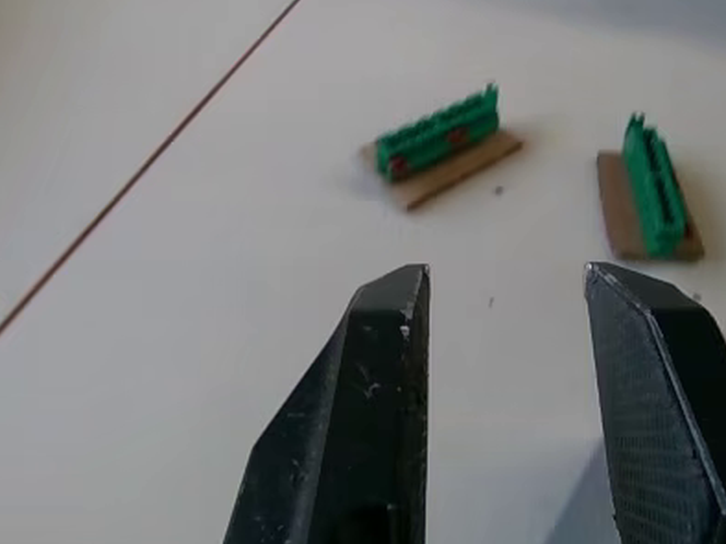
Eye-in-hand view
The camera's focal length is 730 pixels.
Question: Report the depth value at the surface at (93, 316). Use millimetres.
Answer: 204 millimetres.

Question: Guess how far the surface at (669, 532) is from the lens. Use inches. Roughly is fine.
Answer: 3 inches.

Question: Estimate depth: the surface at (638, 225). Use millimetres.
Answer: 207 millimetres.

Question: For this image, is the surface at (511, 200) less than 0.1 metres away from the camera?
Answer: No.

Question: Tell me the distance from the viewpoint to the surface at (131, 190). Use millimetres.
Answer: 231 millimetres.

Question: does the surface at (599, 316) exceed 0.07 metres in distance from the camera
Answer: Yes.

